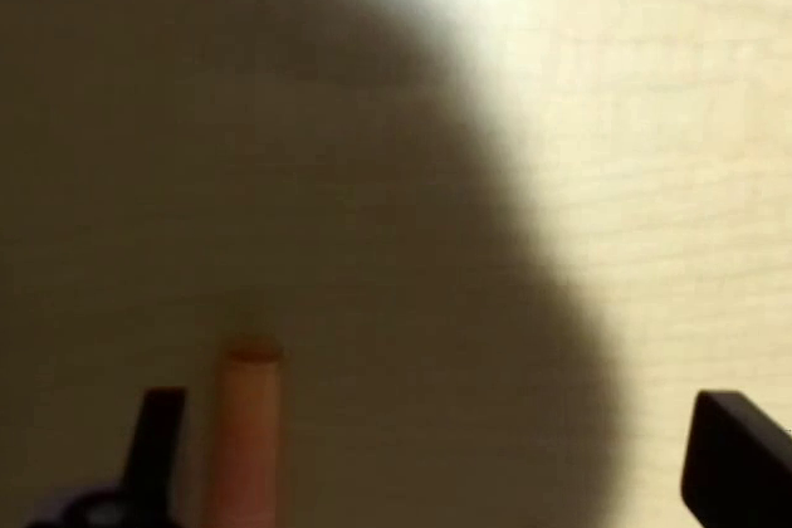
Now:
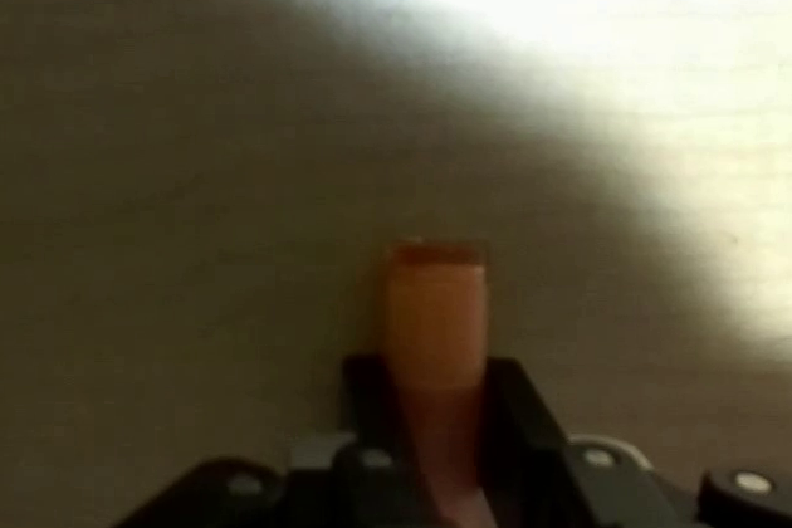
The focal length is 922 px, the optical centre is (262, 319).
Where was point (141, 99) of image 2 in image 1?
[96, 259]
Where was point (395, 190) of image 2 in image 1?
[248, 312]
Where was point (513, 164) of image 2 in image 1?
[320, 297]
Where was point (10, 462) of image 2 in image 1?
[17, 468]
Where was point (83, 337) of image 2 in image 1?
[61, 396]
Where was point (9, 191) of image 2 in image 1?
[18, 311]
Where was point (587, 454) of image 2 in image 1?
on the gripper
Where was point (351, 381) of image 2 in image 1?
on the gripper
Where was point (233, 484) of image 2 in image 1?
on the gripper
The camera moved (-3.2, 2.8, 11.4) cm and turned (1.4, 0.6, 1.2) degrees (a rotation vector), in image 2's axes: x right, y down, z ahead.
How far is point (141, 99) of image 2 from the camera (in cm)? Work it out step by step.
Same point in image 1: (96, 259)
Lens distortion: small
Without the rotation = (96, 259) rotated by (-1.4, -0.6, -1.2) degrees = (85, 285)
Parallax in y = 285 - 99 = 186 px
Pixels from centre = 285 - 319 = -34 px
Depth = (focal length * move down - pixels from centre * move ahead) / parallax = (922 * 2.8 - (-34) * 11.4) / 186 = (2581.6 - (-387.6)) / 186 = 2969.2 / 186 = 16.0 cm
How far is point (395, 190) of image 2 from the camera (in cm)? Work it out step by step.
Same point in image 1: (248, 312)
Lens distortion: small
Without the rotation = (248, 312) rotated by (-1.4, -0.6, -1.2) degrees = (238, 335)
Parallax in x = 238 - 395 = -157 px
Pixels from centre = 238 - 262 = -24 px
Depth = (focal length * move right - pixels from centre * move ahead) / parallax = (922 * (-3.2) - (-24) * 11.4) / (-157) = (-2950.4 - (-273.6)) / (-157) = -2676.8 / (-157) = 17.0 cm
